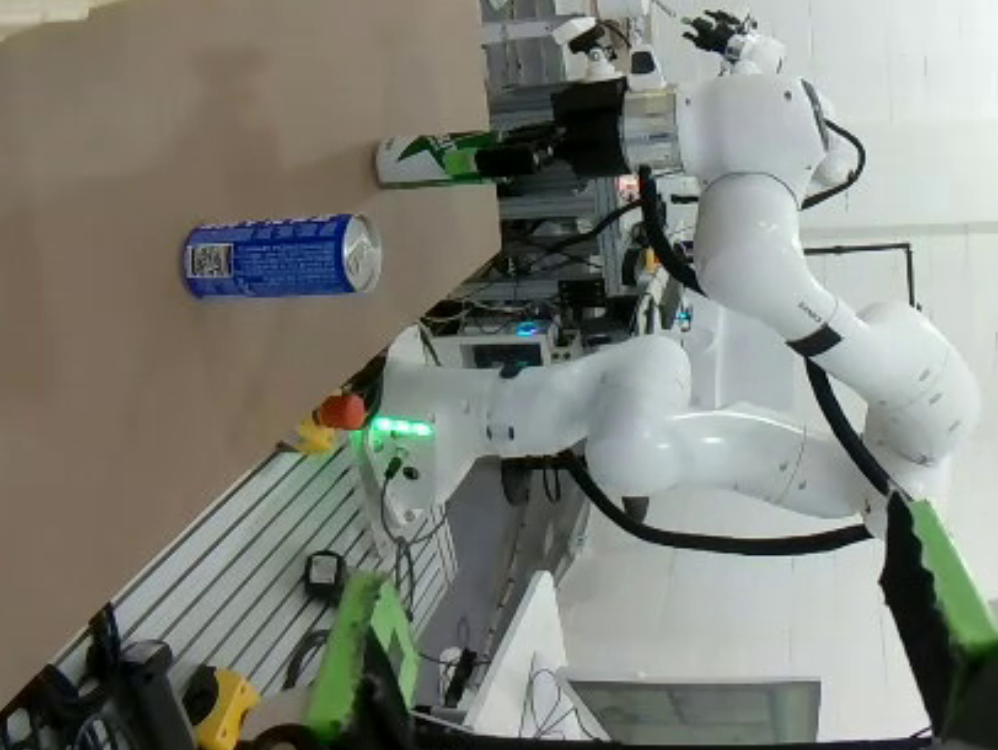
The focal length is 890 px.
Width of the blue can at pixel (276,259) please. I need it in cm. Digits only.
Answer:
5.0
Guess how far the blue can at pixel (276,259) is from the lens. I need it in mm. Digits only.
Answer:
549
